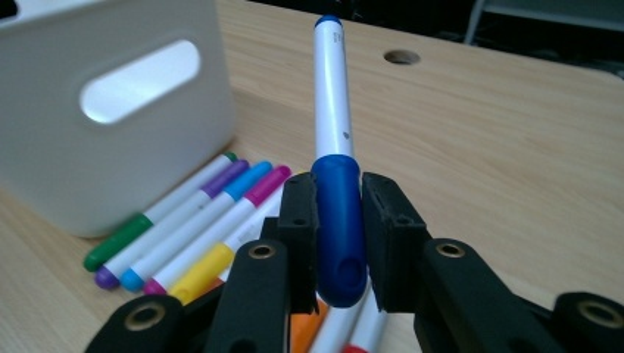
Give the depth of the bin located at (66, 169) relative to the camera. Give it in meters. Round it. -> The camera sees the bin located at (66, 169) at a depth of 0.18m.
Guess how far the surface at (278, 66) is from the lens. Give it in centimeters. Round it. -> The range from the camera to the surface at (278, 66) is 42cm.
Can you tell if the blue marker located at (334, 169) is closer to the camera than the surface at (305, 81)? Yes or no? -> yes
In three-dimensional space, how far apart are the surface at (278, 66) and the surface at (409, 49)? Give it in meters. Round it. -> The straight-line distance between the surface at (278, 66) and the surface at (409, 49) is 0.19m.
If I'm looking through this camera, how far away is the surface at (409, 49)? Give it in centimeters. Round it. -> Measured from the camera, the surface at (409, 49) is 45cm away.
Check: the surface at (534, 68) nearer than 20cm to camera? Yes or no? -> no
